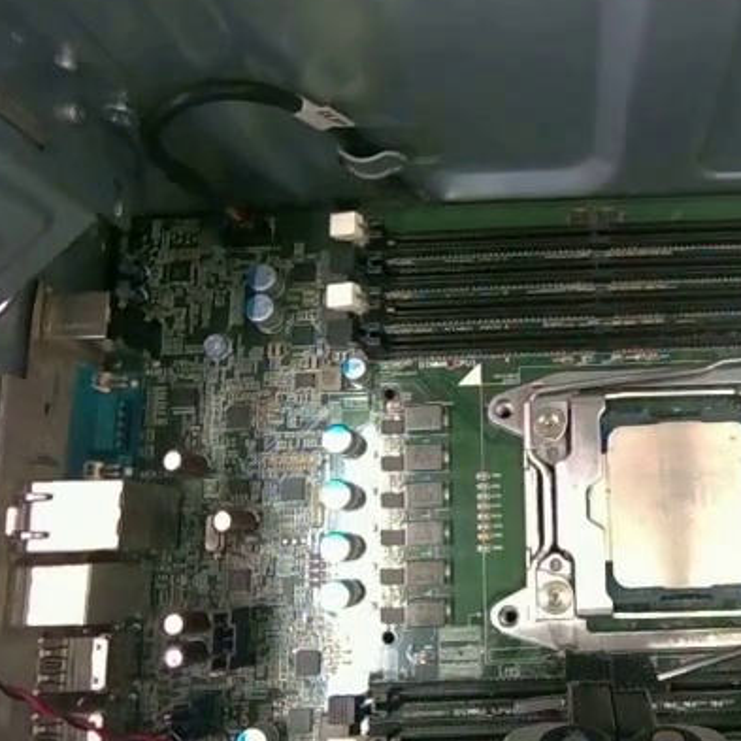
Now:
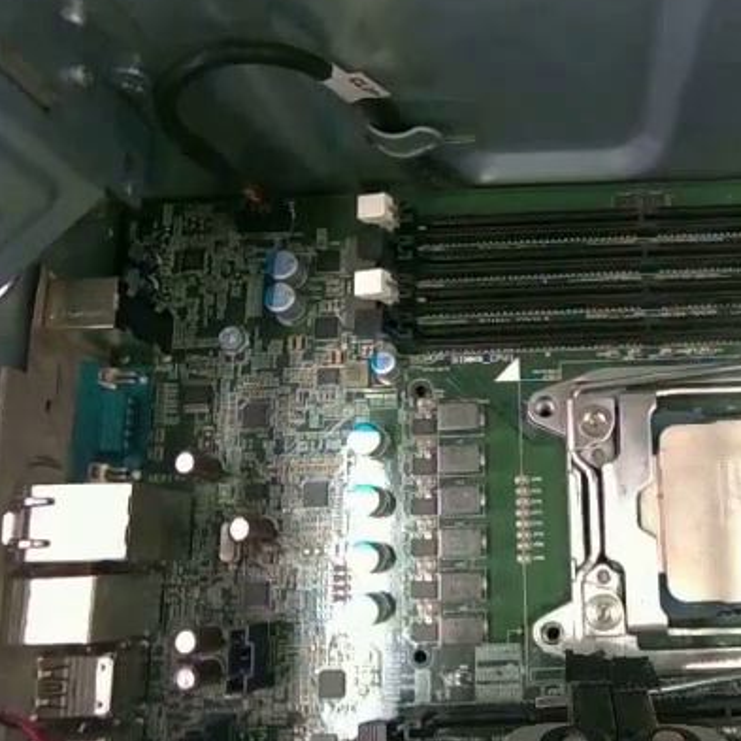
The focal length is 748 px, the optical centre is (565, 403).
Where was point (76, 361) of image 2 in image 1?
[72, 367]
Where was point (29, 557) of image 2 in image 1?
[30, 547]
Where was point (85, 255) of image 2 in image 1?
[80, 269]
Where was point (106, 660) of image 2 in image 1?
[101, 641]
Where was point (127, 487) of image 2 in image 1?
[119, 483]
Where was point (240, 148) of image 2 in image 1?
[221, 170]
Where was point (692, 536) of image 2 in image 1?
[637, 528]
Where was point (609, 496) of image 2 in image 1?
[562, 491]
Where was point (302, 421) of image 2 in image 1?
[281, 421]
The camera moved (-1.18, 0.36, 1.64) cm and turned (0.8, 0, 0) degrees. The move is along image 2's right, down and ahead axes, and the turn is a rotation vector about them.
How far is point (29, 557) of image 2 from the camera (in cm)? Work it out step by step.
In image 1: (30, 547)
Lens distortion: too large to triangulate
Depth by eye ≈ 16.0 cm
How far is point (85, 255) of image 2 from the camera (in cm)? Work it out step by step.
In image 1: (80, 269)
Lens distortion: small
With the camera's turn undone = (80, 269) rotated by (-0.8, 0, 0) degrees = (81, 280)
Disparity in y = 280 − 255 = 25 px
Pixels from centre = 280 − 403 = -123 px
Depth = (focal length × move down − pixels from centre × move ahead) ÷ disparity = (748 × 0.36 − (-123) × 1.64) ÷ 25 = (269.28 − (-201.72)) ÷ 25 = 471 ÷ 25 = 18.8 cm
